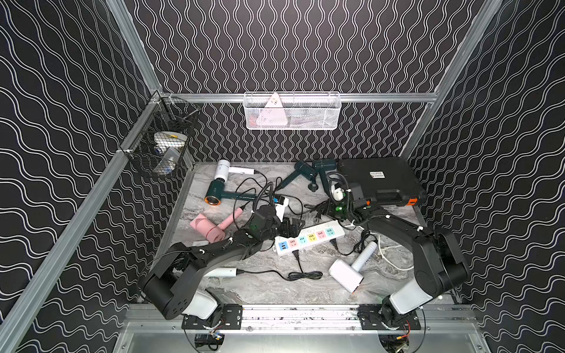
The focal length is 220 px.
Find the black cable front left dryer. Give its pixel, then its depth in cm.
(303, 274), 83.6 cm
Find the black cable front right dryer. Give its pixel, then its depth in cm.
(360, 245), 92.3 cm
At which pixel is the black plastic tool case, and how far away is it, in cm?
(392, 177), 107.5 cm
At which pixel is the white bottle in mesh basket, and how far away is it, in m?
(171, 158), 0.810 m
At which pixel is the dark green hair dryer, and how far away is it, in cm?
(302, 168), 113.8 cm
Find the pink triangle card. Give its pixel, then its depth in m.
(273, 113), 0.933 m
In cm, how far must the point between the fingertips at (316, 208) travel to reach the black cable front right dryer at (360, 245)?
24.0
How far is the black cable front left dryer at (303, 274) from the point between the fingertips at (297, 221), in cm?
20.1
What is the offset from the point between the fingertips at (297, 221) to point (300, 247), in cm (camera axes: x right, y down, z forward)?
1.4, 11.5, 4.5
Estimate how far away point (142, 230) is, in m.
0.856
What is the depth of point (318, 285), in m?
0.833
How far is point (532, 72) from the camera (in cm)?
58.6
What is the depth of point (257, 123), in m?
0.915
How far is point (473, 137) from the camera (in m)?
0.776
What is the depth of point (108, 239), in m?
0.689
